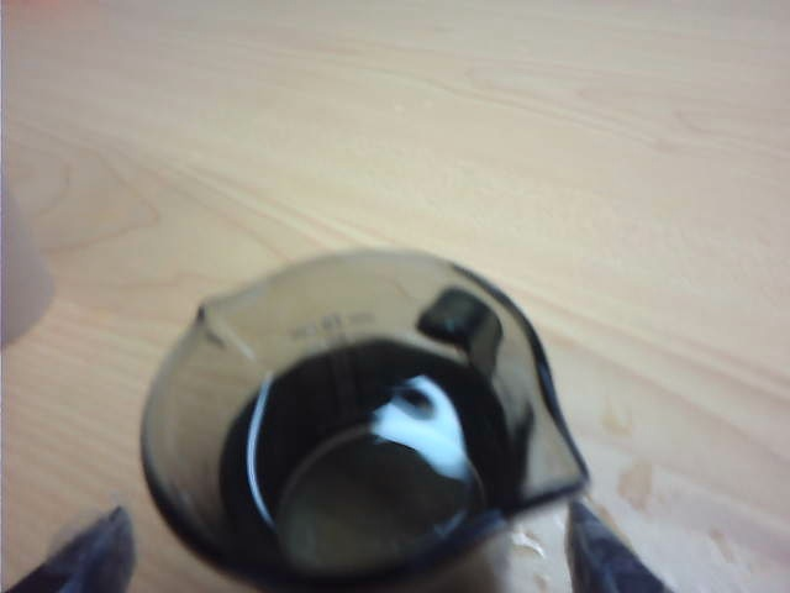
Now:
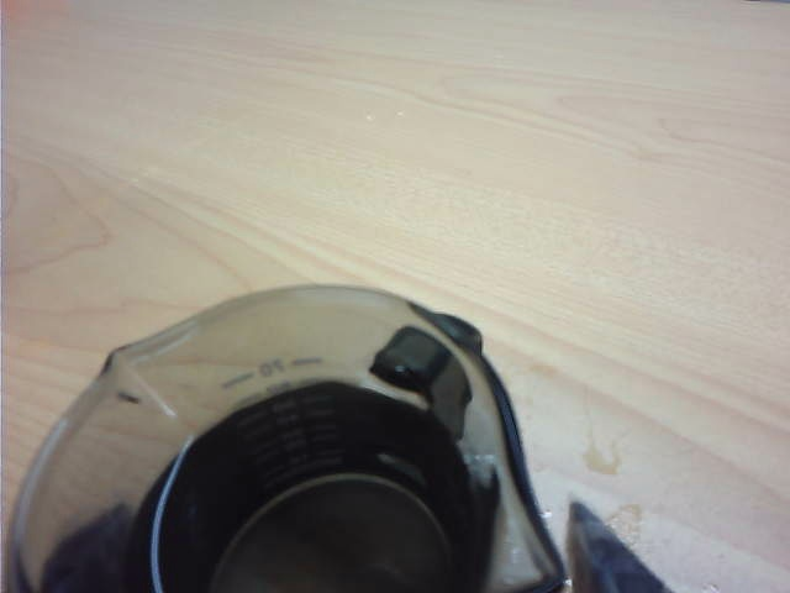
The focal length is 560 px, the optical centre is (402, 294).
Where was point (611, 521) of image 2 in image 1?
[624, 474]
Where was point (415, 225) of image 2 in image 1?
[444, 210]
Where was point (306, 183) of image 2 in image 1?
[340, 169]
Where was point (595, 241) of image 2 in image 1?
[614, 227]
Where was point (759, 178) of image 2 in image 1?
[773, 169]
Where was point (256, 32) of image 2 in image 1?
[286, 24]
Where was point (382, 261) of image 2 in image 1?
[413, 242]
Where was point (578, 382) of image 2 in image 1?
[596, 354]
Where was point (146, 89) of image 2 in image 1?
[184, 78]
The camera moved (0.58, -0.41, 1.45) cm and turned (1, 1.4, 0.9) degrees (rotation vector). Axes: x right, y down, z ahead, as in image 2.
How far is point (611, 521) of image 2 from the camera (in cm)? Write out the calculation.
Same point in image 1: (624, 474)
Lens distortion: small
Without the rotation = (624, 474) rotated by (-1, -1.4, -0.9) degrees = (612, 480)
Parallax in y = 480 - 521 = -41 px
Pixels from centre = 480 - 294 = 186 px
Depth = (focal length * move down - pixels from centre * move ahead) / parallax = (560 * (-0.41) - 186 * 1.45) / (-41) = (-229.6 - 269.7) / (-41) = -499.3 / (-41) = 12.2 cm
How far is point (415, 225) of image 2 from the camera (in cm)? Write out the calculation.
Same point in image 1: (444, 210)
Lens distortion: small
Without the rotation = (444, 210) rotated by (-1, -1.4, -0.9) degrees = (429, 220)
Parallax in x = 429 - 415 = 14 px
Pixels from centre = 429 - 402 = 27 px
Depth = (focal length * move right - pixels from centre * move ahead) / parallax = (560 * 0.58 - 27 * 1.45) / 14 = (324.8 - 39.15) / 14 = 285.65 / 14 = 20.4 cm
